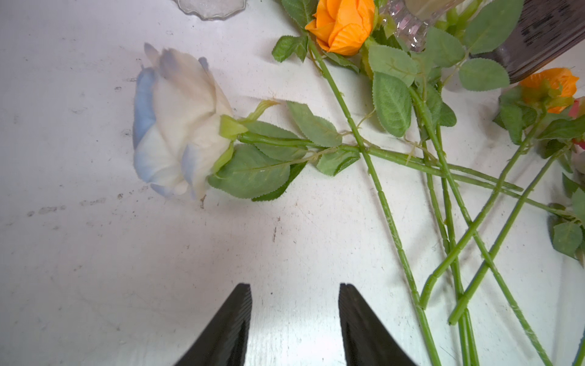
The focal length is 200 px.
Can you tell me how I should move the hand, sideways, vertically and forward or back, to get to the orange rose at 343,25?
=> To get to the orange rose at 343,25: 1.7 inches to the right, 4.7 inches up and 5.9 inches forward.
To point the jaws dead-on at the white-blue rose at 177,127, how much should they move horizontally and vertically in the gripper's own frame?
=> 2.1 inches to the left and 2.6 inches up, roughly.
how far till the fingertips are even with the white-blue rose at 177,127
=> 1.3 inches from the fingertips.
